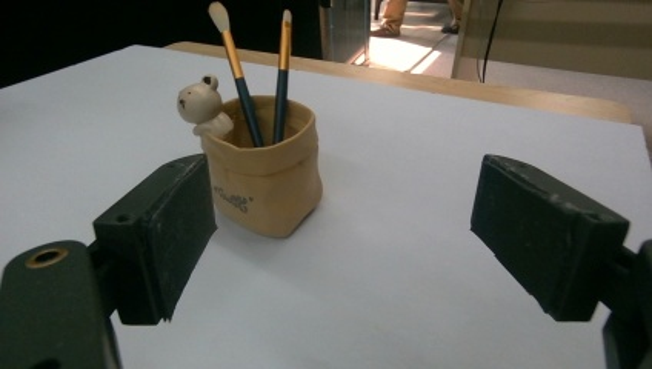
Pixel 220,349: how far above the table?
Its height is 0.0cm.
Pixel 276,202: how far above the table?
It's 3.4cm up.
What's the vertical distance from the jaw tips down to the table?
I'd estimate 10.1cm.
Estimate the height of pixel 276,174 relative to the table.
Its height is 5.6cm.
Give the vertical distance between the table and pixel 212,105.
Its height is 9.2cm.
